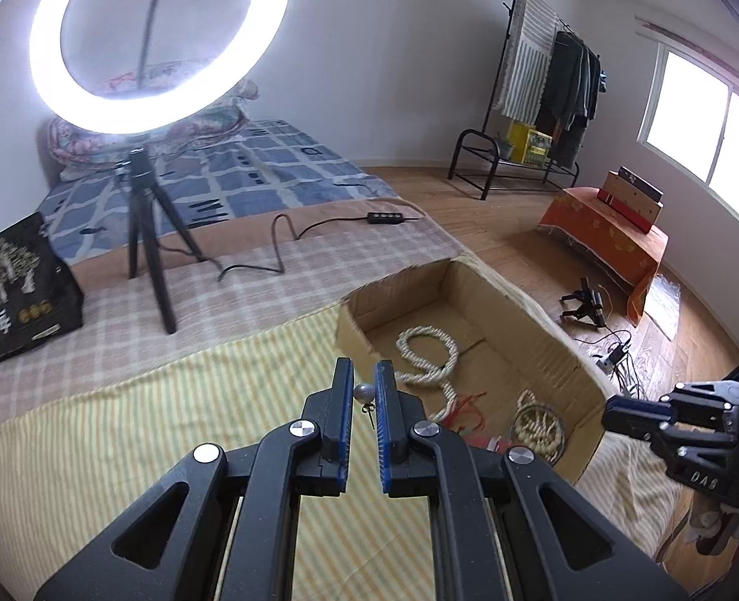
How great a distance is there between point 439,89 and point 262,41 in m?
1.904

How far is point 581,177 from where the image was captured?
2321mm

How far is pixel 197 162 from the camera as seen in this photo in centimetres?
72.6

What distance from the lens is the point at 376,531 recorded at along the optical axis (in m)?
0.187

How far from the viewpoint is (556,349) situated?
0.286 m

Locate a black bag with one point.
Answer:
(9, 294)

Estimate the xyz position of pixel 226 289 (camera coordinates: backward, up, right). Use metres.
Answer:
(-0.351, 0.012, -0.176)

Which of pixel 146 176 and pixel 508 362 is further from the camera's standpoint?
pixel 508 362

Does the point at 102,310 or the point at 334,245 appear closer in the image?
the point at 102,310

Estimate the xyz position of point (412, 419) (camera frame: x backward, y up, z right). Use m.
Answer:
(-0.088, -0.036, 0.013)

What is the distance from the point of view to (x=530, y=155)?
1.782 m

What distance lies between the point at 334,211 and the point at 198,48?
38.2cm

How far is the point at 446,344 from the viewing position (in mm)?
328

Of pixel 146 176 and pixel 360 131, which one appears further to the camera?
pixel 360 131

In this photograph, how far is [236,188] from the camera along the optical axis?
613 millimetres

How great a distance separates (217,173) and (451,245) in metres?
0.604

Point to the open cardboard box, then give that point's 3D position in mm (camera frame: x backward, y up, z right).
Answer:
(568,362), at (-276, -68, 212)

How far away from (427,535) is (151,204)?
40.2 centimetres

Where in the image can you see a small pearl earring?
(363,393)

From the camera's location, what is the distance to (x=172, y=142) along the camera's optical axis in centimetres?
75.7
